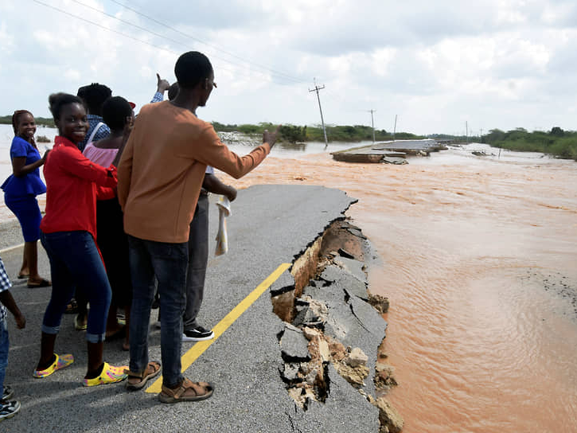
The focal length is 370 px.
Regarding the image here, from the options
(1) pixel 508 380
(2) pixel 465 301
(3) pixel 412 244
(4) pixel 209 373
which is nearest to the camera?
(4) pixel 209 373

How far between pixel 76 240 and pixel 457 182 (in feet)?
69.6

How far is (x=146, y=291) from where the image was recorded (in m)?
2.16

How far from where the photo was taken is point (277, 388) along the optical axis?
8.41 feet

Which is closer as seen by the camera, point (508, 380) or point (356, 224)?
point (508, 380)

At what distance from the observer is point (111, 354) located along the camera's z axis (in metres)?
2.82

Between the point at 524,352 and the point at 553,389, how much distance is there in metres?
0.71

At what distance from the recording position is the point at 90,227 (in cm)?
230

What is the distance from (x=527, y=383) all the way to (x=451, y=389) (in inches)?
38.2

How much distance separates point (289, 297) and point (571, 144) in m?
60.4

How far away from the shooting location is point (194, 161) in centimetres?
196

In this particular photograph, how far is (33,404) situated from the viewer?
2.27 metres

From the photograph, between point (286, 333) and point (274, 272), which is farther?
point (274, 272)

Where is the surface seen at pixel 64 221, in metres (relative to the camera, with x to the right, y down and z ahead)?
(-1.34, 0.03, 2.21)

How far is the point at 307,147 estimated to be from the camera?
159ft

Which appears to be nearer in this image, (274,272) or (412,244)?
(274,272)

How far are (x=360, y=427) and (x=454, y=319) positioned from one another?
3767 mm

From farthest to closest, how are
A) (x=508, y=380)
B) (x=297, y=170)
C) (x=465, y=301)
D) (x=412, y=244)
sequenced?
(x=297, y=170)
(x=412, y=244)
(x=465, y=301)
(x=508, y=380)

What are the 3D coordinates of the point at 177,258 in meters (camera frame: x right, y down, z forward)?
(-0.61, 0.23, 2.03)

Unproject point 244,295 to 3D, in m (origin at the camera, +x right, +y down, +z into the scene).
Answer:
(-0.46, 0.84, 3.93)

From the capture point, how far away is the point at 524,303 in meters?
6.24

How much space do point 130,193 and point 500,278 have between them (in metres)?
7.28

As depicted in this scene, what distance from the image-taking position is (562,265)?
8.14m
